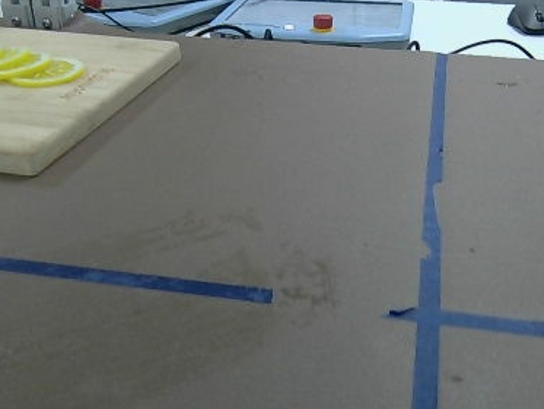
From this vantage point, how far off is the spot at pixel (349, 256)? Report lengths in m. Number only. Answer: 0.340
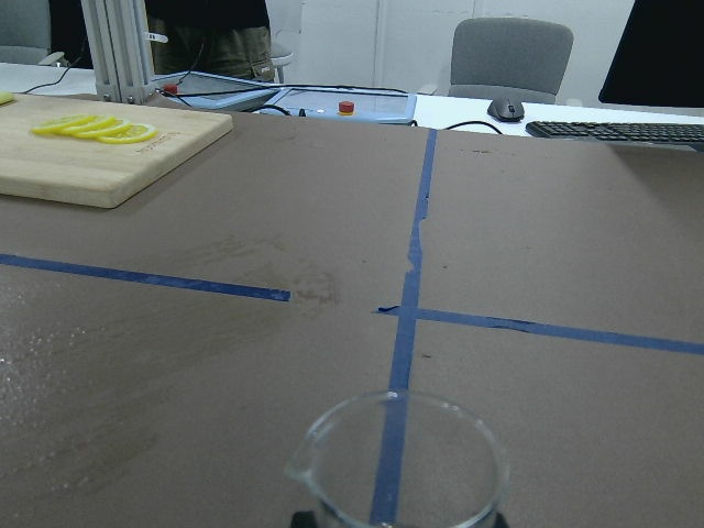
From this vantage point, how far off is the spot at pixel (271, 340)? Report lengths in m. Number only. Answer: 0.270
